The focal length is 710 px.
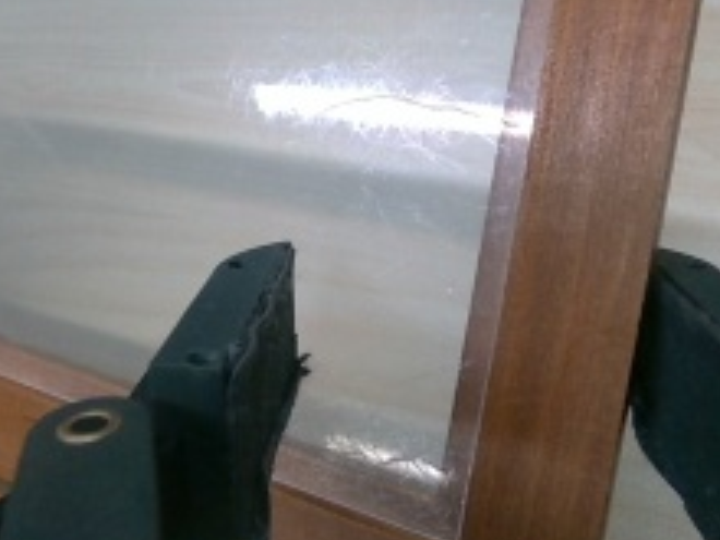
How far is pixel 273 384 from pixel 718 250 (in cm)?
12.9

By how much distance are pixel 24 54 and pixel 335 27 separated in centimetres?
14.8

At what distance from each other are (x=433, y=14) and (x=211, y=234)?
10.8cm

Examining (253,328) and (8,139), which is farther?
(8,139)

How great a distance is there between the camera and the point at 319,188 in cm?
22.0

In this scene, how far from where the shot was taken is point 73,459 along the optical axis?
6.3 cm

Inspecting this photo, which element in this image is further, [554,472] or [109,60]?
[109,60]

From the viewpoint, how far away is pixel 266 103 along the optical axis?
9.75 inches

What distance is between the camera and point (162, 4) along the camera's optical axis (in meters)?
0.301

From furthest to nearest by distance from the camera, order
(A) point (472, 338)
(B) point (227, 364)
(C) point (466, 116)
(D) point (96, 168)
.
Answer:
(D) point (96, 168)
(C) point (466, 116)
(A) point (472, 338)
(B) point (227, 364)

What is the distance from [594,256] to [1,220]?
0.772ft

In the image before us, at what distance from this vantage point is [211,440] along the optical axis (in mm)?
74

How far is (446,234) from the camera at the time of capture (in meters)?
0.196

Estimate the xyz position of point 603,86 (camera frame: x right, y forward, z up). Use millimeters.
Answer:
(30, 85, 22)

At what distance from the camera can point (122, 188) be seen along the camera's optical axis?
24.8cm

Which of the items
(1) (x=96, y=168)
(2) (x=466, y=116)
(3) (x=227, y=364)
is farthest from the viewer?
(1) (x=96, y=168)

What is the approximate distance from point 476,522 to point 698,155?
0.138 metres

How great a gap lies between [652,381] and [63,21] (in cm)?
31.0

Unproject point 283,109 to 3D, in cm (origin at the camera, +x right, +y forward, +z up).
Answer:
(-2.6, 24.3, 5.5)

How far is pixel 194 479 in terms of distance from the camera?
75 mm

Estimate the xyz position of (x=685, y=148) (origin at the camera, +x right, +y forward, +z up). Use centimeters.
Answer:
(8.8, 18.6, 3.3)

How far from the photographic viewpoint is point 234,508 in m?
0.076
